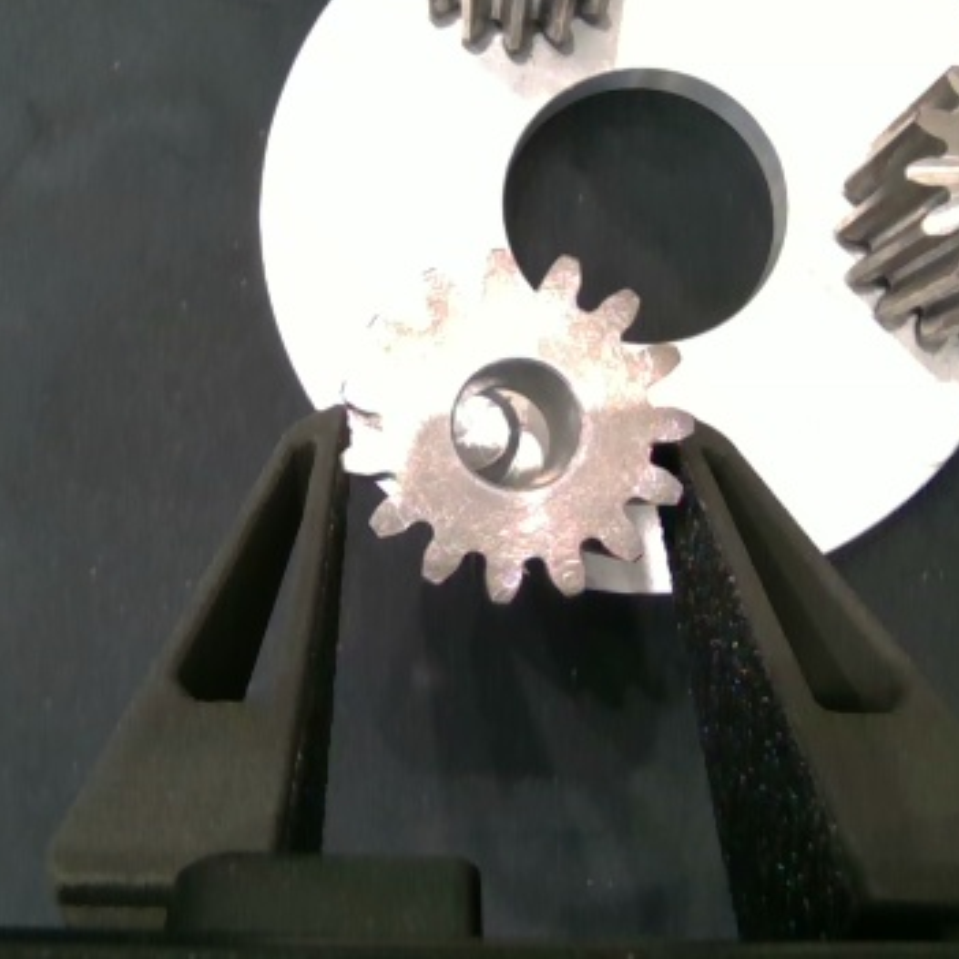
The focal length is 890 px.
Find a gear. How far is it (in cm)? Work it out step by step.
Location: (509, 424)
Opposite edges: (351, 426), (692, 426)
Size in pixels = 692 - 351 = 341 px
Physical size: about 4.1 cm
Depth = focal length * physical size / size in pixels = 890 * 4.1 / 341 = 10.7 cm
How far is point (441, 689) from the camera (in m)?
0.166
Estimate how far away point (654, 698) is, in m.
0.165
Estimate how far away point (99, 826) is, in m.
0.067
